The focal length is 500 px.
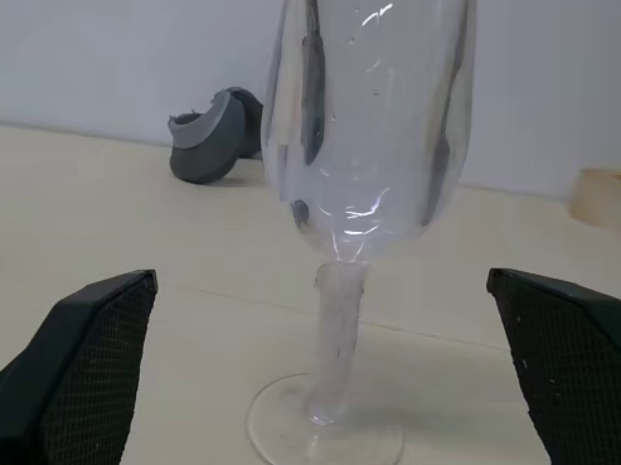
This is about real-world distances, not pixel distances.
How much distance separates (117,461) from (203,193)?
19.34 inches

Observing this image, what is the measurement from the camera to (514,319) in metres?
0.10

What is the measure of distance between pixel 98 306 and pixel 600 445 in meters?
0.07

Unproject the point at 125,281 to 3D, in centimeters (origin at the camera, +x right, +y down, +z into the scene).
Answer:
(-3.3, 0.9, 8.7)

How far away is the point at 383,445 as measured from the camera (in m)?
0.23

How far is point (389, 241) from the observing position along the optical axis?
17.3 centimetres

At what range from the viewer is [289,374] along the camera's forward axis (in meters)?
0.27

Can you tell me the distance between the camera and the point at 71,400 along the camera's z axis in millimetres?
61

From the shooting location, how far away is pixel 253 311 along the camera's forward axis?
0.32m

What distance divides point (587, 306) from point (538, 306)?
0.036 ft

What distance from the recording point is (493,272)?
10.5cm

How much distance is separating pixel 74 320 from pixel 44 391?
14 millimetres

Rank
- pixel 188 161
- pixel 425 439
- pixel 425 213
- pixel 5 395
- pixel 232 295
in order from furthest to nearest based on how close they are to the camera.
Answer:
pixel 188 161 > pixel 232 295 > pixel 425 439 > pixel 425 213 > pixel 5 395

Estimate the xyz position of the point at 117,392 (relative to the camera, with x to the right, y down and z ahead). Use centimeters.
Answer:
(-3.1, 2.6, 7.7)

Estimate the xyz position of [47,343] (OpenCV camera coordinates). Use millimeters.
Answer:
(-36, 15, 64)

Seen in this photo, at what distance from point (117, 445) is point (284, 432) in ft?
0.53

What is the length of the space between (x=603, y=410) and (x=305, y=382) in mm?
204

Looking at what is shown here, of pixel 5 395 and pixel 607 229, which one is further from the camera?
pixel 607 229

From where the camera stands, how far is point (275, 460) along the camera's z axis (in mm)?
211

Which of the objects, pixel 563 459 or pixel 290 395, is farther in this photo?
pixel 290 395

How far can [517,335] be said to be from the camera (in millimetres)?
96

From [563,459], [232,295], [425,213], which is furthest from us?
[232,295]

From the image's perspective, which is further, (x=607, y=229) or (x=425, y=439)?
(x=607, y=229)
